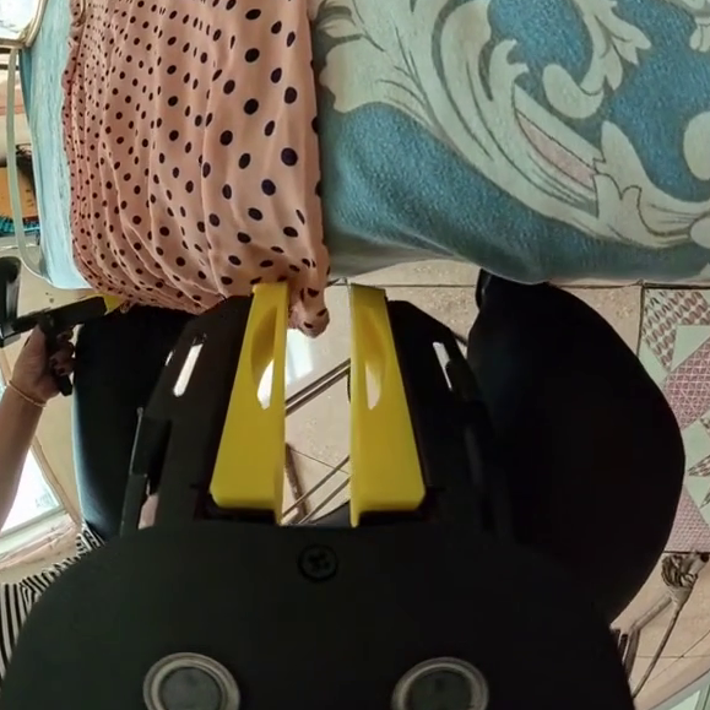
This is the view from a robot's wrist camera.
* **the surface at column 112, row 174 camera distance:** 272 millimeters
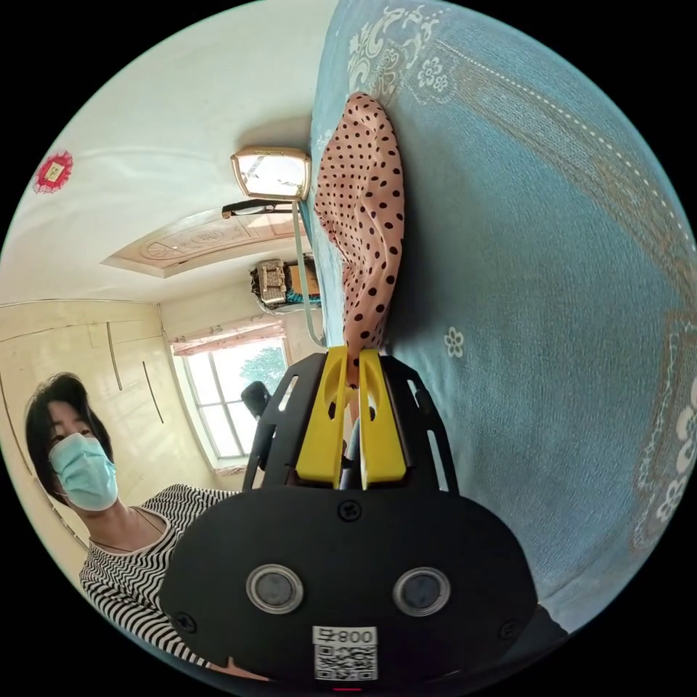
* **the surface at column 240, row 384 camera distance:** 4189 millimeters
